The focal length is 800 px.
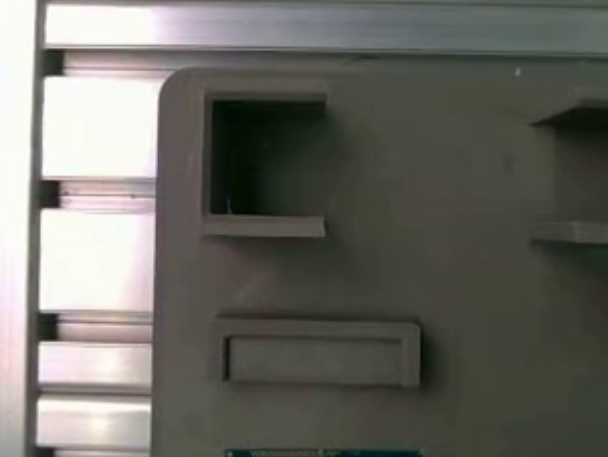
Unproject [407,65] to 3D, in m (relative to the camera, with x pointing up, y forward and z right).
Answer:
(0.049, 0.239, 0.031)

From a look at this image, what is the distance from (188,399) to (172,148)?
0.239 ft

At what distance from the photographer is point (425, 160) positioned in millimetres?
232

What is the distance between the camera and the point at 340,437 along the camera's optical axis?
0.233m

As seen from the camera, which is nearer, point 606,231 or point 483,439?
point 606,231

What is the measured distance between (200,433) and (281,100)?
0.100 meters

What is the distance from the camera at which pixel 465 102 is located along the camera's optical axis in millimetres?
232

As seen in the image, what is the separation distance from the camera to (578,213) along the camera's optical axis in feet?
0.764

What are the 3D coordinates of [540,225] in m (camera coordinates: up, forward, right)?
(0.001, 0.229, 0.067)

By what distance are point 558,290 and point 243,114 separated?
0.104 m

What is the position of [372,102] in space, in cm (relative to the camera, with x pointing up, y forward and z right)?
(3.7, 23.2, 2.0)

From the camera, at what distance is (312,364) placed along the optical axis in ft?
0.740

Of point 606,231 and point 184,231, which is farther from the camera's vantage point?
point 184,231

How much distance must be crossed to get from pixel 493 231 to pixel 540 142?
0.095ft

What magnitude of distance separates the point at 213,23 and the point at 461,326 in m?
0.116

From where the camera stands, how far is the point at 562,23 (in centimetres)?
23.9

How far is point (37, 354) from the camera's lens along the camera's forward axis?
0.241 meters

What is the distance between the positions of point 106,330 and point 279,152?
75 millimetres

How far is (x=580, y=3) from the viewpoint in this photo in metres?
0.240

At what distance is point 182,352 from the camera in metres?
0.232
